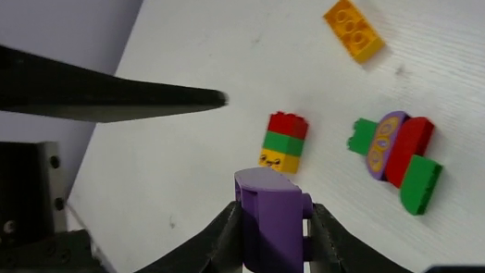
(1) How wide do my fingers need to spread to hold the orange-yellow brick at [344, 18], in centimetres?
Solution: 3.1 centimetres
(2) Give an estimate of the distance between the orange-yellow brick at [344, 18] and the green brick at [286, 144]. [centimetres]
Solution: 14.1 centimetres
